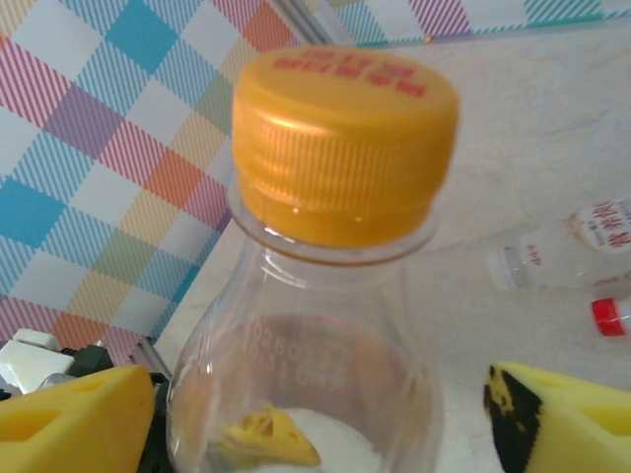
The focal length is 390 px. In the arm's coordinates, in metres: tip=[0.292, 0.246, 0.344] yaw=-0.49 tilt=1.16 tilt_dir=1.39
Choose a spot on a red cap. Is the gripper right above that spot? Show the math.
Red cap: pixel (609, 325)
Spot straight below the gripper: (549, 469)
Gap right in the picture ≈ 0.079 m
Gap up in the picture ≈ 0.093 m
Picture right, in the arm's axes = (cos(yaw), sin(yaw)) = (cos(-0.49), sin(-0.49)) = (0.882, -0.471)
Picture up, in the arm's axes = (-sin(yaw), cos(yaw)) = (0.471, 0.882)
Move = gap right × picture right + gap up × picture up = 0.079 × (0.882, -0.471) + 0.093 × (0.471, 0.882) = (0.113, 0.045) m
New position = tip + move = (0.292, 0.246) + (0.113, 0.045) = (0.405, 0.291) m
Distance to move = √(0.113² + 0.045²) = 0.122 m
Lined up (within 0.02 m)? 0.122 ≥ 0.02, so no
